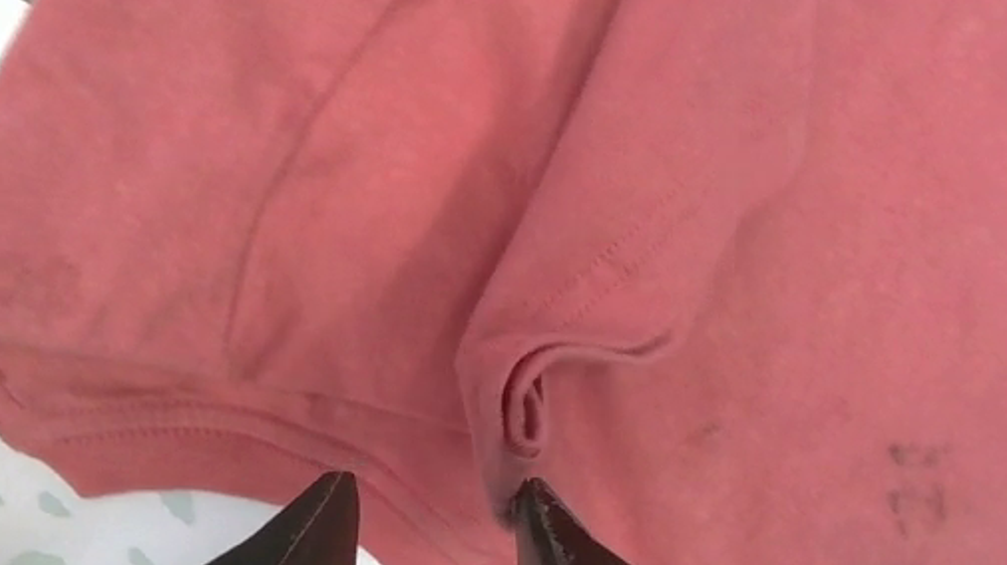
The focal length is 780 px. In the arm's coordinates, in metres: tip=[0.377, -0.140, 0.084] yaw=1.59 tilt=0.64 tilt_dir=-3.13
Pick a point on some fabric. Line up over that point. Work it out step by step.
Fabric: pixel (665, 195)
Where the gripper would land: (441, 405)
Error right in the image: about 0.050 m
Error up in the image: about 0.055 m
Image right, in the arm's axes = (cos(yaw), sin(yaw)) = (cos(1.59), sin(1.59)) = (-0.019, 1.000)
Image up, in the arm's axes = (-sin(yaw), cos(yaw)) = (-1.000, -0.019)
Move = error right * image right + error up * image up = 0.050 * (-0.019, 1.000) + 0.055 * (-1.000, -0.019) = (-0.056, 0.049) m
Goal = tip + move = (0.377, -0.140) + (-0.056, 0.049) = (0.321, -0.091) m
Length of the move = sqrt((-0.056)^2 + 0.049^2) = 0.074 m
Lined up before moving (within 0.02 m)? 0.074 >= 0.02, so no
